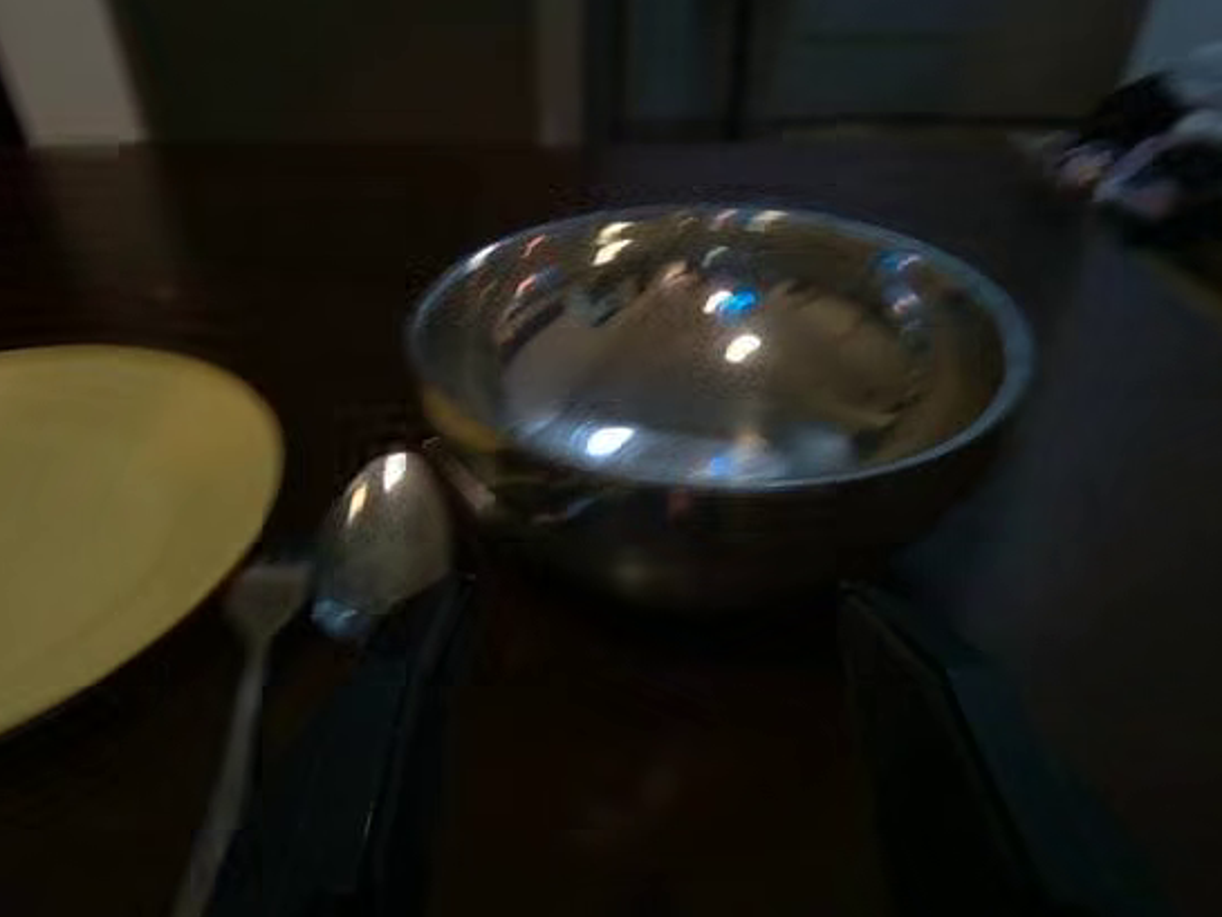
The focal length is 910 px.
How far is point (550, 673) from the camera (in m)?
0.222
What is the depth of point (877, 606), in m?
0.100
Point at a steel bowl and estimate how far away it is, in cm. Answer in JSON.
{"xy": [720, 384], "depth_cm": 28.2}
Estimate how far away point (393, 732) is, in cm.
7.9
